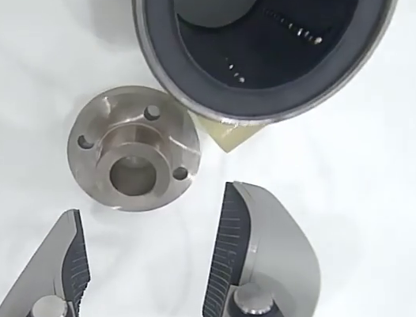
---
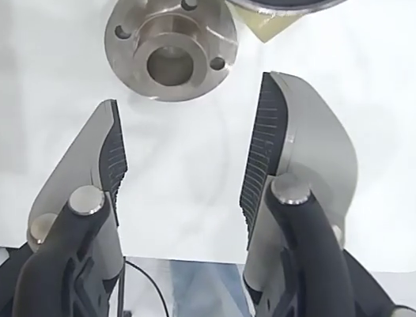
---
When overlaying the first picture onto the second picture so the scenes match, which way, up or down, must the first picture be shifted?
up

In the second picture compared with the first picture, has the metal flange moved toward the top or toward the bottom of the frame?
toward the top

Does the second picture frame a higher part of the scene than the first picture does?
no

